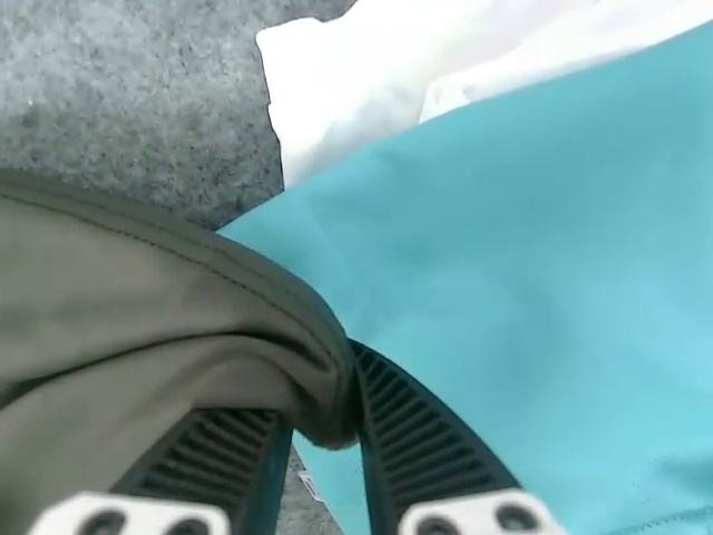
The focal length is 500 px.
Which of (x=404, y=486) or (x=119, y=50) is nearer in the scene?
(x=404, y=486)

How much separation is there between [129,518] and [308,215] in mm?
92

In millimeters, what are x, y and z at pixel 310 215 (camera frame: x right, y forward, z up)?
(-12, 146, 13)

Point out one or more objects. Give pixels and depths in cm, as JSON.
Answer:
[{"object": "teal shirt", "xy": [535, 279], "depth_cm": 15.1}]

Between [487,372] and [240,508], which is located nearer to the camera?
[240,508]

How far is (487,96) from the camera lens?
146 millimetres

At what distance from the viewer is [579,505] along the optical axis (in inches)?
6.76

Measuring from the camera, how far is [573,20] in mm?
143

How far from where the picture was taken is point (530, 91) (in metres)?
0.138

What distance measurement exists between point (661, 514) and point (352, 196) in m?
0.149

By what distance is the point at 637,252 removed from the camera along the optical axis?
147mm

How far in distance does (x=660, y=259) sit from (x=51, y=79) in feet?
0.619

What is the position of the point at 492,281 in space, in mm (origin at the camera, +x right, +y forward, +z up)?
(42, 152, -6)

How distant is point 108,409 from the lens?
0.392 ft

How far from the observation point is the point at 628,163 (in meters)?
0.140

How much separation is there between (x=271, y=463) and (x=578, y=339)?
0.106 meters

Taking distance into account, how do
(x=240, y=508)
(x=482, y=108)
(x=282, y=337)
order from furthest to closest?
(x=482, y=108), (x=282, y=337), (x=240, y=508)

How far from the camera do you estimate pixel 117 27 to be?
15.0 cm
